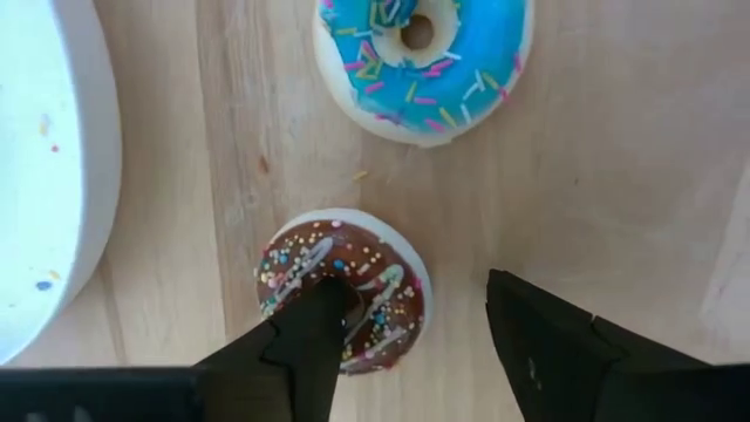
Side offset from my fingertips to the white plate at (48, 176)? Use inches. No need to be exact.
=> Left by 5 inches
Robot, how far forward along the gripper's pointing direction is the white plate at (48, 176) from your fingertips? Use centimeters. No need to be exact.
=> Approximately 3 centimeters
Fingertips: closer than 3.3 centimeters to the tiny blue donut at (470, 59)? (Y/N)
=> N
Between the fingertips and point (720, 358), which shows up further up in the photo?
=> The fingertips
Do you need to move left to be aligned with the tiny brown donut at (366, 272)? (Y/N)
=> Y
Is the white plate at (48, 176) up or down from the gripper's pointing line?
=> Up
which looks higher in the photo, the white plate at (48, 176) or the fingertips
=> The white plate at (48, 176)
